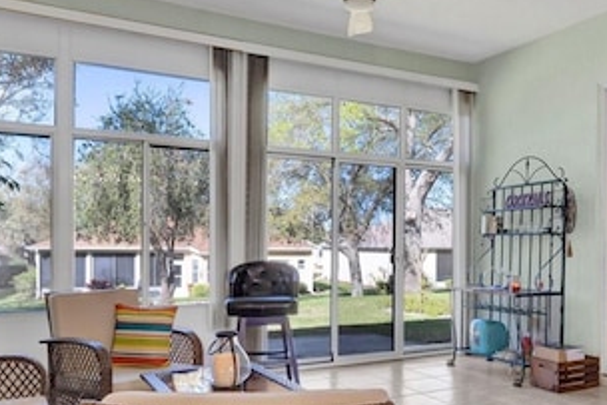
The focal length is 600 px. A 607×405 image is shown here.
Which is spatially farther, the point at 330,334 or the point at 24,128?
the point at 330,334

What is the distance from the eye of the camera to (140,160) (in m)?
5.13

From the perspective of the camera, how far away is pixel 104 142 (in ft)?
16.5

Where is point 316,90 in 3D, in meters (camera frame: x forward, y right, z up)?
(5.87, 0.14, 1.05)

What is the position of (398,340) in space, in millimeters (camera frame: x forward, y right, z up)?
(6065, 986, -1424)

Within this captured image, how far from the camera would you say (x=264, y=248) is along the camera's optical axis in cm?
533

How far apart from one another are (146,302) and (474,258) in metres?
3.42

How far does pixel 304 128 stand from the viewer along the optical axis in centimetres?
584

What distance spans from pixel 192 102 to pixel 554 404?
378 centimetres

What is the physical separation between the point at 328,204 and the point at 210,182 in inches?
48.1

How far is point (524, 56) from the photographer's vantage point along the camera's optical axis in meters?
6.01

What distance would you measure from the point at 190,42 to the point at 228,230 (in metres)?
1.59

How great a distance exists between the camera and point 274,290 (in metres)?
5.13

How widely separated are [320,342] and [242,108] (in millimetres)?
2310

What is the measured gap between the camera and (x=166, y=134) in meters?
5.23

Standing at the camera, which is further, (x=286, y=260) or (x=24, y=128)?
(x=286, y=260)

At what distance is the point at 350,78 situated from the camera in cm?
603

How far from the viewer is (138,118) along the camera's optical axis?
16.9 ft

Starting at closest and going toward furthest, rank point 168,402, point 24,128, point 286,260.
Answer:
1. point 168,402
2. point 24,128
3. point 286,260

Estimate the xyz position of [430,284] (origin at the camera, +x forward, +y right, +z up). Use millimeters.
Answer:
(6327, 1368, -884)

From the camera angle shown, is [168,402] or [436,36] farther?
[436,36]

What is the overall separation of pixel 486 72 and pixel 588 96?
1.43 meters

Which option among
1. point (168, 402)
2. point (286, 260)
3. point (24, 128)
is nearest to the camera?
point (168, 402)
